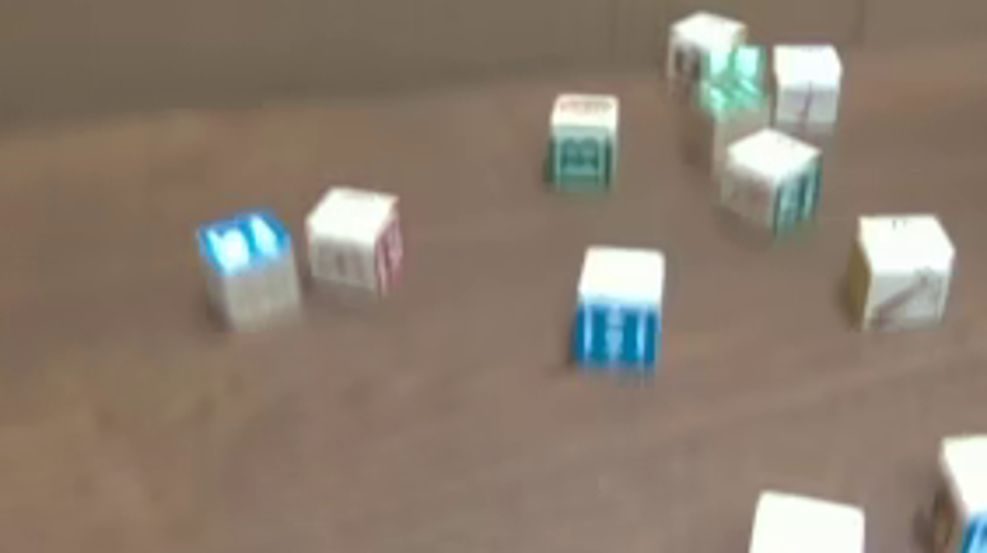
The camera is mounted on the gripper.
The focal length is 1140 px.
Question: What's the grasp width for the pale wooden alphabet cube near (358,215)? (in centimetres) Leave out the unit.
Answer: 3.7

